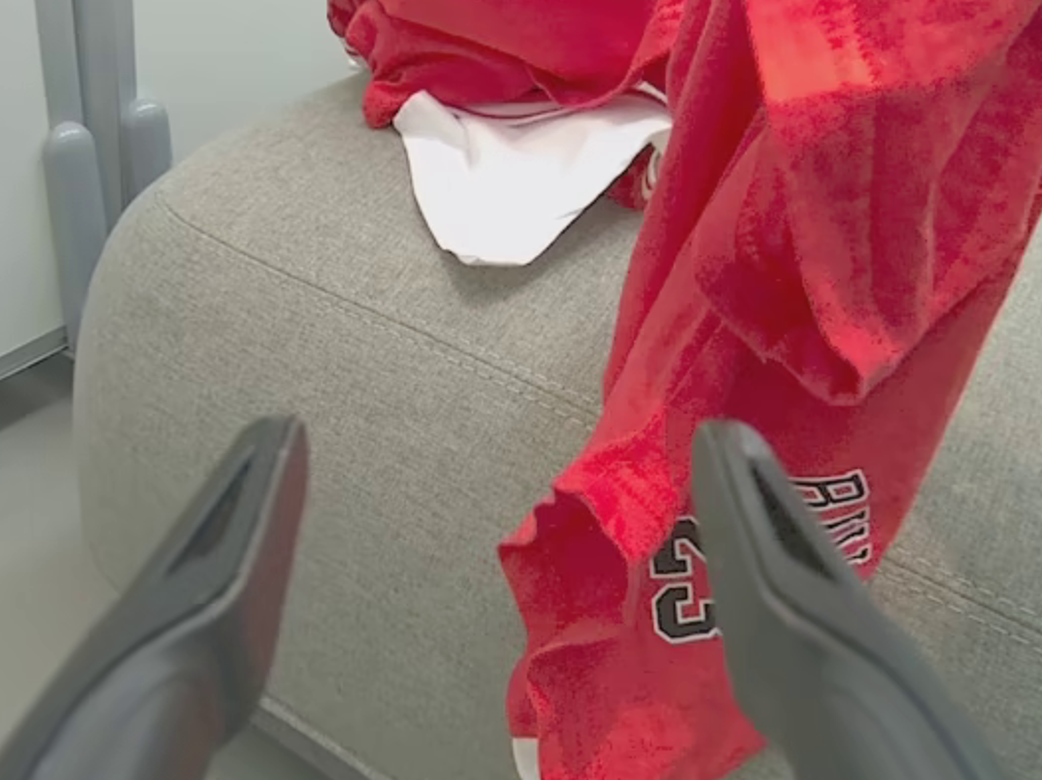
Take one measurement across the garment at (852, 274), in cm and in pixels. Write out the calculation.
Real size ≈ 8.6 cm
Edges: (658, 181), (983, 337)
Apparent size = sqrt((983 - 658)^2 + (337 - 181)^2) = 361 px
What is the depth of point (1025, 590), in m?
0.290
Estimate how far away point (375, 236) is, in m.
0.383
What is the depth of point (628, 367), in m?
0.244
